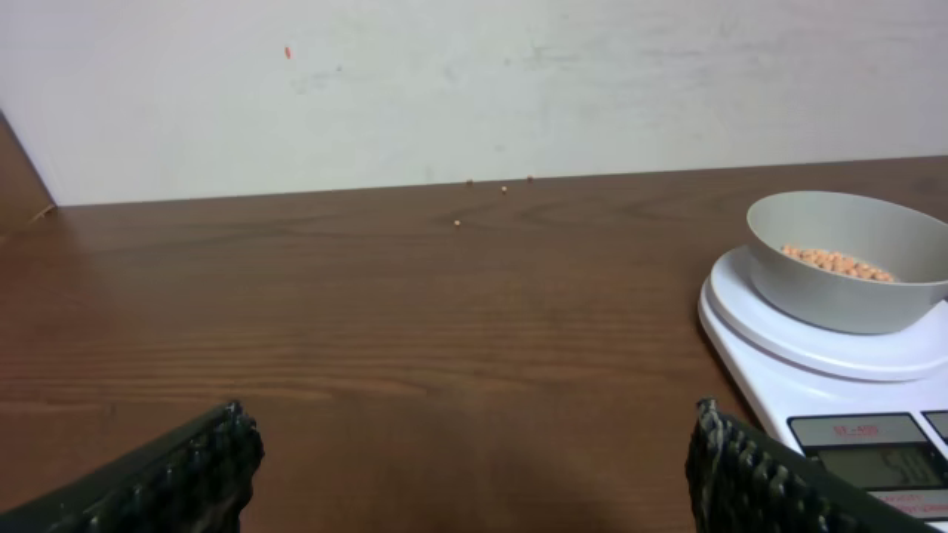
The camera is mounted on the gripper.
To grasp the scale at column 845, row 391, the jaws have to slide right.
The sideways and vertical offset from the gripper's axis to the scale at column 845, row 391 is 8.2 inches right and 4.3 inches down.
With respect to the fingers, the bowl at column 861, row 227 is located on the right.
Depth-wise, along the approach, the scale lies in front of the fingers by 5.6 inches.
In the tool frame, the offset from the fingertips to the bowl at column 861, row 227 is 10.7 inches right, 2.0 inches down and 9.6 inches forward.
